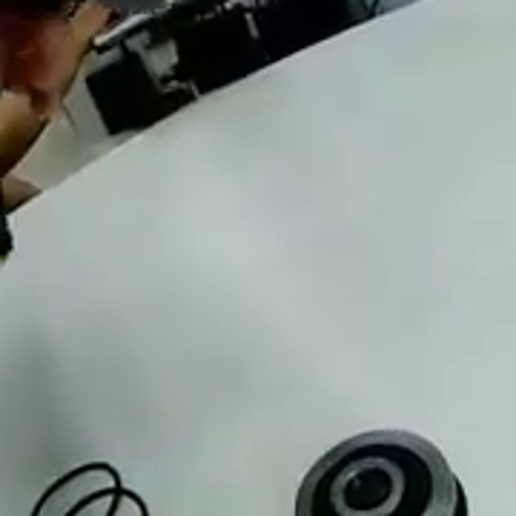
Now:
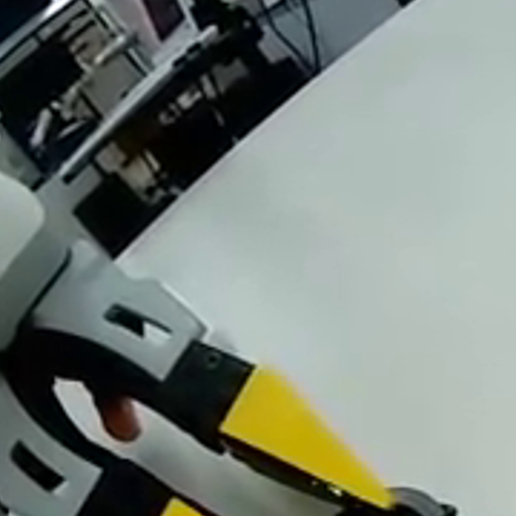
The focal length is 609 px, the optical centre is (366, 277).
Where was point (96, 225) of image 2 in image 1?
[104, 100]
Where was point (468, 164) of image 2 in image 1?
[507, 152]
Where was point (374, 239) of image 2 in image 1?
[398, 195]
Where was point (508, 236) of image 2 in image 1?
out of view
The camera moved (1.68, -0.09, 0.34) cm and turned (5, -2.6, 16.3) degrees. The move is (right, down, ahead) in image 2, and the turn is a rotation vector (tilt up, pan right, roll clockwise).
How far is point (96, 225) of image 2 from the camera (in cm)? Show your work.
Match in image 1: (104, 100)
Lens distortion: too large to triangulate
Estimated depth ≈ 360.8 cm
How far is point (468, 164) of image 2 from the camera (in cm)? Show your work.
Match in image 1: (507, 152)
Lens distortion: too large to triangulate
Estimated depth ≈ 29.8 cm
